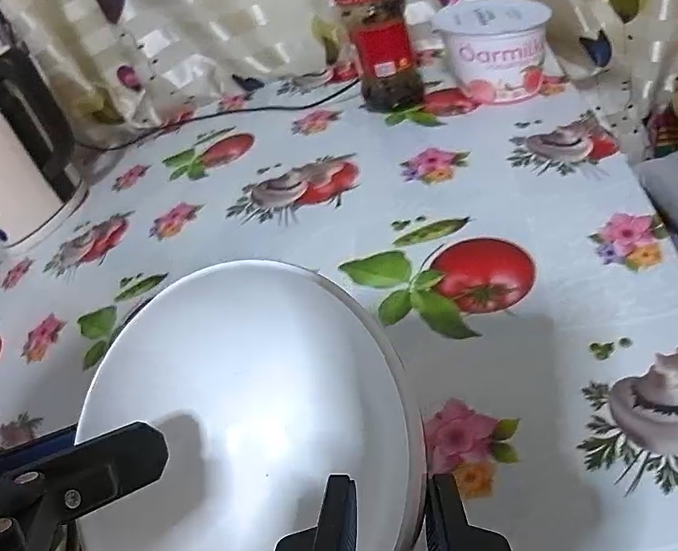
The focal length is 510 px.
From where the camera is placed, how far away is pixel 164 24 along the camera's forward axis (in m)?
0.54

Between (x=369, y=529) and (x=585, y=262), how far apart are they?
23.9cm

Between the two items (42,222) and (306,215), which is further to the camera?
(42,222)

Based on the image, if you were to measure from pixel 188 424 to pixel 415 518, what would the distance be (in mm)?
85

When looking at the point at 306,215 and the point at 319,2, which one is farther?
the point at 319,2

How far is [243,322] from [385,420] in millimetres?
53

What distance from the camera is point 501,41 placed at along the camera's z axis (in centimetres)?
40.8

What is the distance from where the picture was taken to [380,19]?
0.43 meters

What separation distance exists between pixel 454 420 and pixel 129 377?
16.4 cm

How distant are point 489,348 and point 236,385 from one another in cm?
16.2

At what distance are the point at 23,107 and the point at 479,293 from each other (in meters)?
0.55

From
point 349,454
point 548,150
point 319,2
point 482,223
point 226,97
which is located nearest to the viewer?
point 349,454

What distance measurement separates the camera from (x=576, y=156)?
1.227 ft

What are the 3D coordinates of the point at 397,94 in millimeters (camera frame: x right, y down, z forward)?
(54, -181, 486)

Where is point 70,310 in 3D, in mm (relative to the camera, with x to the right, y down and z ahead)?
(-250, 24, 431)

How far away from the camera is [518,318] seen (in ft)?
0.92

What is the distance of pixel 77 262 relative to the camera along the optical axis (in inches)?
19.20

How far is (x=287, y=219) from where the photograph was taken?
41.5 centimetres

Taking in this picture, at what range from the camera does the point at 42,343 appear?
1.352 ft

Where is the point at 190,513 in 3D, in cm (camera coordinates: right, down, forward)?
(-4.9, 7.4, 14.8)

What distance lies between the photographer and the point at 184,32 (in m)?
0.56

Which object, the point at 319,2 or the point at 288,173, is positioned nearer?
the point at 288,173

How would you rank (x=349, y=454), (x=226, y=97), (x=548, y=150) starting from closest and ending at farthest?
(x=349, y=454)
(x=548, y=150)
(x=226, y=97)
